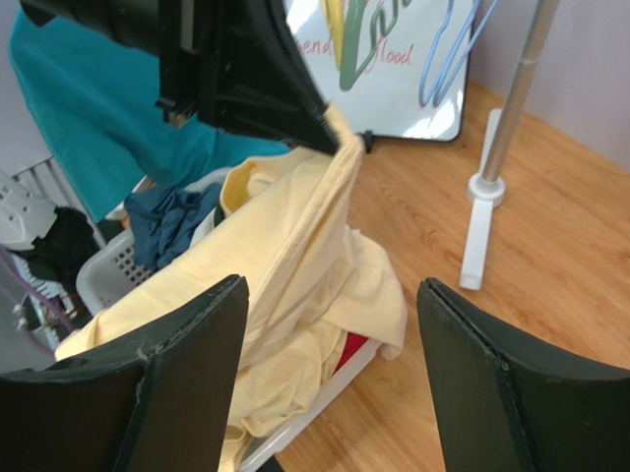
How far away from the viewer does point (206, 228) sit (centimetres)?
The camera is 53.7 cm from point (206, 228).

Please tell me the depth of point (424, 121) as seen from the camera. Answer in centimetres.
I'd say 72.4 cm.

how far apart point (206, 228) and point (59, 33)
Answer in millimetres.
roughly 255 mm

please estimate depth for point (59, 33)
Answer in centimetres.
44.6 cm or so.

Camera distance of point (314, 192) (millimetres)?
Close to 261 mm.

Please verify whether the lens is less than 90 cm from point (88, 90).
yes

